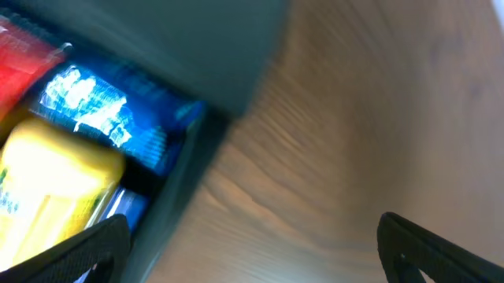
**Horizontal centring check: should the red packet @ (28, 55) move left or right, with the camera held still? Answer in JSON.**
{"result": "right"}

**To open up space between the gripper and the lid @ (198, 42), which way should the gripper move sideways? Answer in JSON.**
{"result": "right"}

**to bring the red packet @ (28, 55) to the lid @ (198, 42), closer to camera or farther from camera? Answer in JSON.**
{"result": "farther"}

